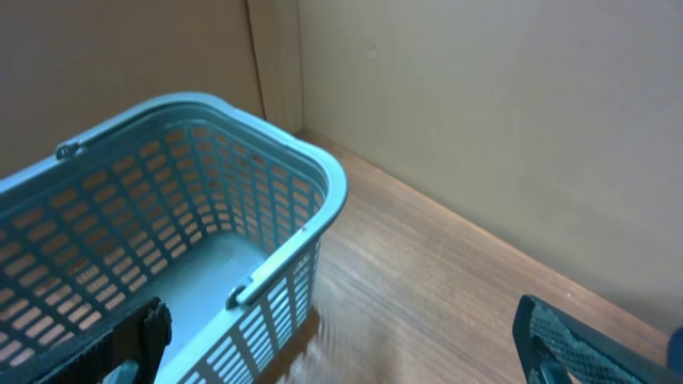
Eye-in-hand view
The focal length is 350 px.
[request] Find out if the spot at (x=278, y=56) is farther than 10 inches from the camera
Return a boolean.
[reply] true
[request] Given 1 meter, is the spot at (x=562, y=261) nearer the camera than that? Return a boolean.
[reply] true
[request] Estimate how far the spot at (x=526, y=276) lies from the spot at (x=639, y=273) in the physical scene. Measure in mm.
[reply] 153 millimeters
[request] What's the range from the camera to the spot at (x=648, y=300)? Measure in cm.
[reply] Its depth is about 52.8 centimeters.
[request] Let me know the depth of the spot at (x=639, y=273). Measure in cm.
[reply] It's about 51.4 centimeters away.
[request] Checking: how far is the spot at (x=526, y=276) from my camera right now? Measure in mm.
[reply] It's about 586 millimeters away.
